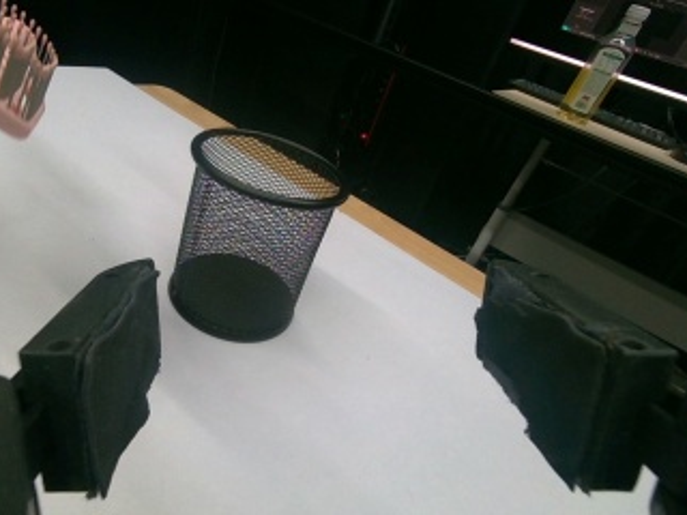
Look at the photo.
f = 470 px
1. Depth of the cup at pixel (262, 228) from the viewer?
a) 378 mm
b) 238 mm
b
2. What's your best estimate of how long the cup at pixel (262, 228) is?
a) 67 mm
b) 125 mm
b
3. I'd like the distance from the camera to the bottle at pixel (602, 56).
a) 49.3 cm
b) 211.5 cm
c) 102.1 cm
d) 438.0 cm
c
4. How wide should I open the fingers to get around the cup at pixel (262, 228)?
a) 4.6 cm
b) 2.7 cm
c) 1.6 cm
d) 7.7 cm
d
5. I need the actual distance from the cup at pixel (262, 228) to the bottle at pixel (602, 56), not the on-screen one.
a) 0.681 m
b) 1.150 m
b
